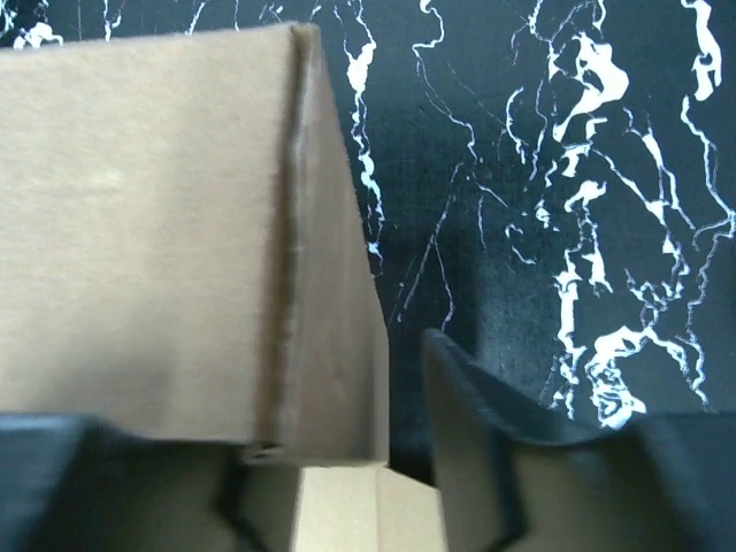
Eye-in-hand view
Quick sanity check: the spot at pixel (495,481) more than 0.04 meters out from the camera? yep
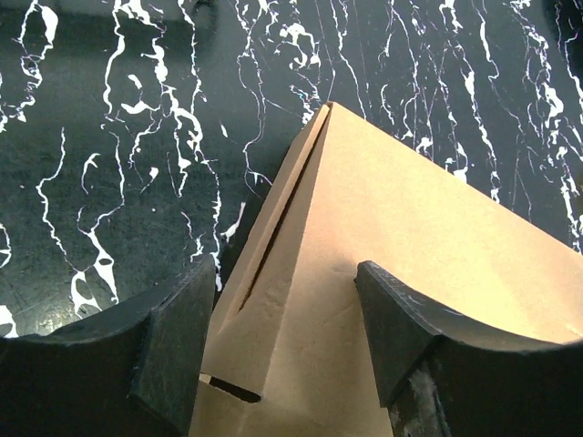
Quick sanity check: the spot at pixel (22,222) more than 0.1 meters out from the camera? yep
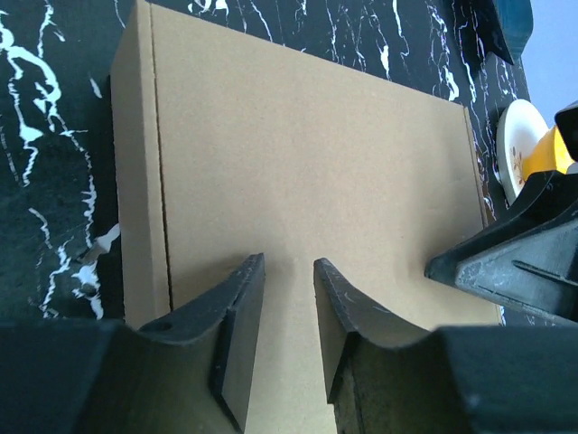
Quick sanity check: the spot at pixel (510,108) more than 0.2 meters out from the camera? yep
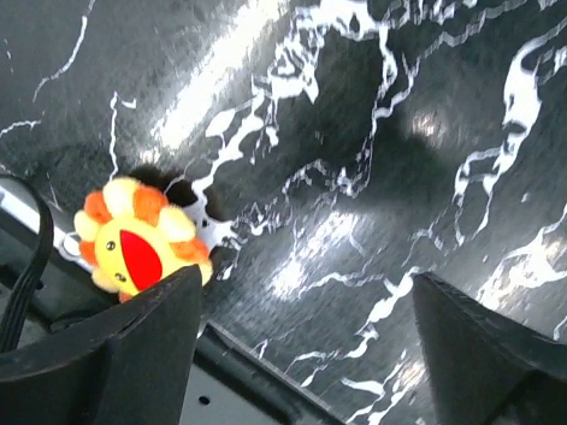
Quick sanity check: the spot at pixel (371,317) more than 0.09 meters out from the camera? yep
